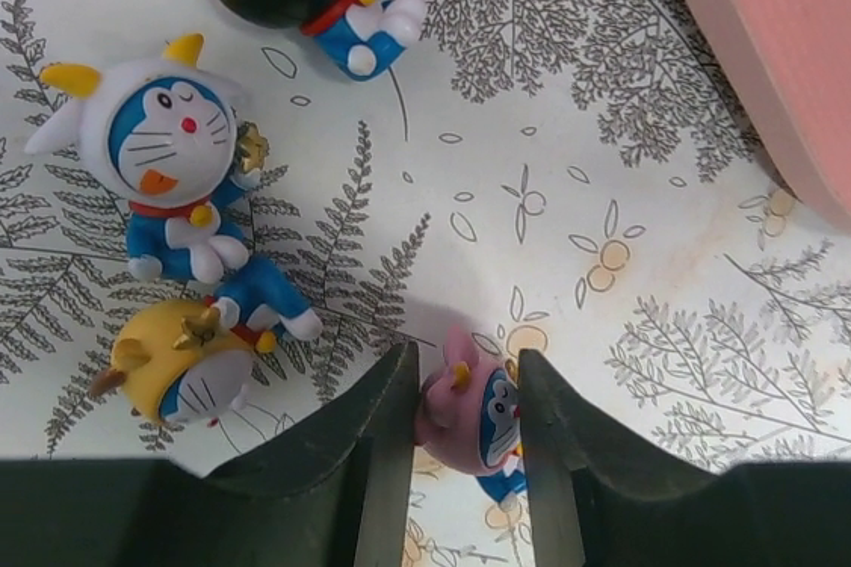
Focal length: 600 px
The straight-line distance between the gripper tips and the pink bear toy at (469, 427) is 0.6 in.
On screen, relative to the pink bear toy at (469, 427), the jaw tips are higher.
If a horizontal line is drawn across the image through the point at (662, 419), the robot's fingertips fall above it.
